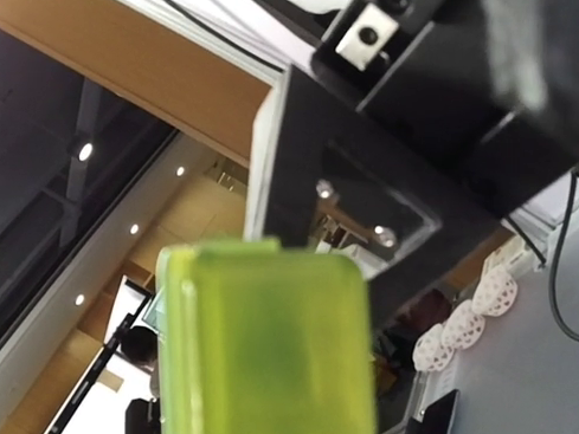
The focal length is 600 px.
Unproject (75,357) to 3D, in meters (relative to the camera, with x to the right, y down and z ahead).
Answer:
(-1.833, 1.204, 4.911)

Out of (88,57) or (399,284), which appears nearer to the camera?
(399,284)

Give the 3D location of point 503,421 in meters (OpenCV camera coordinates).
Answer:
(0.225, 0.213, 0.595)

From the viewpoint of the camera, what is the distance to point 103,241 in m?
5.032

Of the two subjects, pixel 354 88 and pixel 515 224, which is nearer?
pixel 354 88

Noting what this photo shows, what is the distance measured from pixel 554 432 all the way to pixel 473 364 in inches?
9.37

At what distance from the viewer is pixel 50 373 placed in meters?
4.808

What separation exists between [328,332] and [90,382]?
144.12 inches

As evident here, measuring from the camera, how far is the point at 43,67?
4.101 m

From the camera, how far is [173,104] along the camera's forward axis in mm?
1662

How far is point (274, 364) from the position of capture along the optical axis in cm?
6.4

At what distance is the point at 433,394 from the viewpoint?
2.620 ft

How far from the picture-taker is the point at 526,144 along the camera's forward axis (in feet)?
0.435

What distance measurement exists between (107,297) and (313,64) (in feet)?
17.295

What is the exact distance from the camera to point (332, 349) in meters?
0.066

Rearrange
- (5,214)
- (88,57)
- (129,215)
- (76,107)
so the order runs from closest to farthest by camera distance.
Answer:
(88,57), (5,214), (76,107), (129,215)

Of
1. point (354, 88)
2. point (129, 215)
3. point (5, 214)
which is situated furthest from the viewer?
point (129, 215)

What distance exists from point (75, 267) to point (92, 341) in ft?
2.163

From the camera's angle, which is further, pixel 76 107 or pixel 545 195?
pixel 76 107

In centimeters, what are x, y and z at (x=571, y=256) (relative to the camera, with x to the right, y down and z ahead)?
(32.4, 4.4, 65.9)

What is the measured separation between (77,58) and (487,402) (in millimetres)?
1490

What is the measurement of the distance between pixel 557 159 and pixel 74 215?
518.7cm

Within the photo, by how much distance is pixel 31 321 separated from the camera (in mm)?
4683
